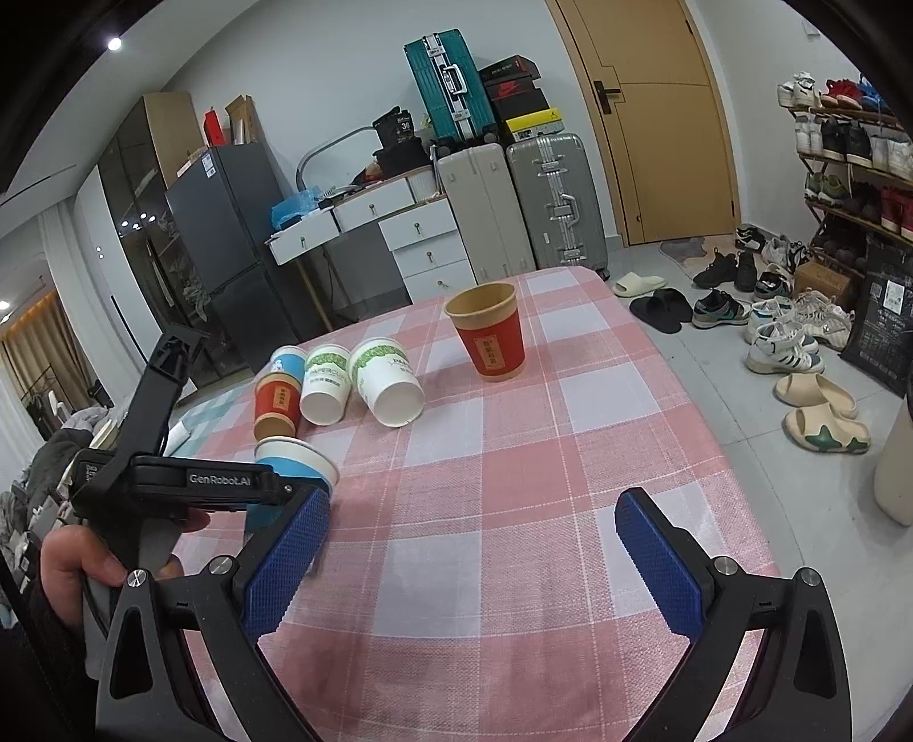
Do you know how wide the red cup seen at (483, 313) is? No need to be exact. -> 6 centimetres wide.
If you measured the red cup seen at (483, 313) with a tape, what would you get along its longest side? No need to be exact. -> around 10 centimetres
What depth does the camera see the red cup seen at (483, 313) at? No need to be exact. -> It's roughly 31 centimetres from the lens.
